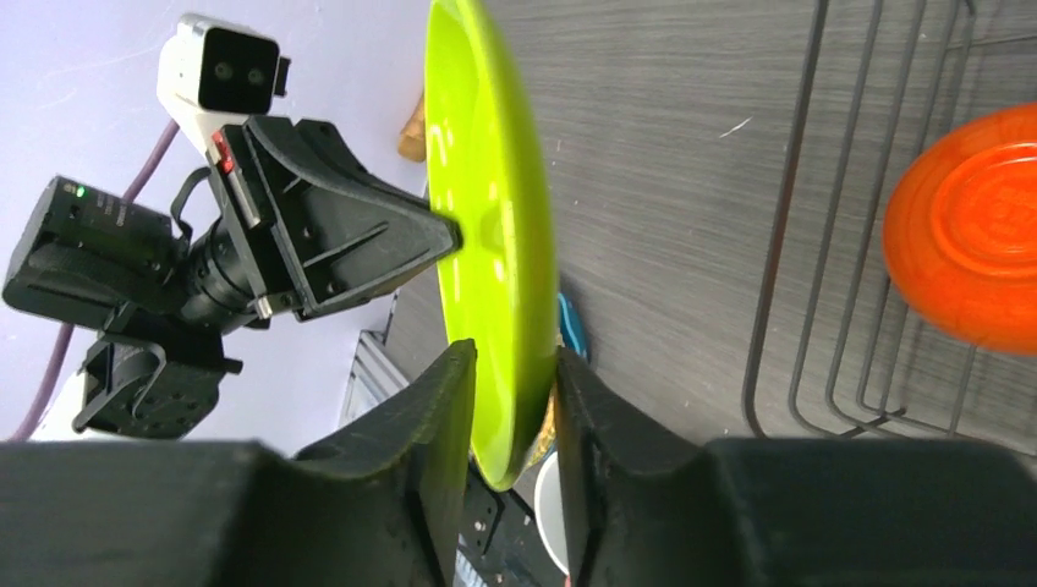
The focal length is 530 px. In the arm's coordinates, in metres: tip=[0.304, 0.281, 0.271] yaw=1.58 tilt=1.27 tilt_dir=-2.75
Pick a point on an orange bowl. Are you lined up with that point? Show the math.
Orange bowl: at (959, 231)
Going straight down, the gripper lands at: (847, 382)
Gap right in the picture ≈ 0.077 m
Gap up in the picture ≈ 0.054 m
Picture right, in the arm's axes = (cos(yaw), sin(yaw)) = (cos(1.58), sin(1.58)) = (-0.009, 1.000)
Picture up, in the arm's axes = (-sin(yaw), cos(yaw)) = (-1.000, -0.009)
Move = gap right * picture right + gap up * picture up = 0.077 * (-0.009, 1.000) + 0.054 * (-1.000, -0.009) = (-0.055, 0.077) m
New position = tip + move = (0.304, 0.281) + (-0.055, 0.077) = (0.249, 0.358) m
Length of the move = sqrt((-0.055)^2 + 0.077^2) = 0.095 m
Lined up (within 0.02 m)? 0.095 >= 0.02, so no
